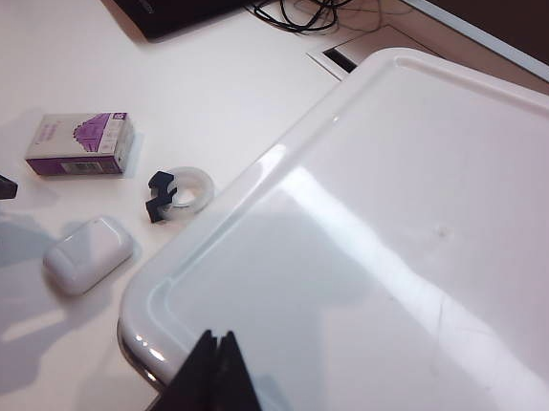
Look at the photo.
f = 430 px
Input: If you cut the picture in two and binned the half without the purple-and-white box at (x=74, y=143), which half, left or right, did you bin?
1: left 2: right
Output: 2
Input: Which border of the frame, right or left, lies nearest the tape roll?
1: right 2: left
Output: 2
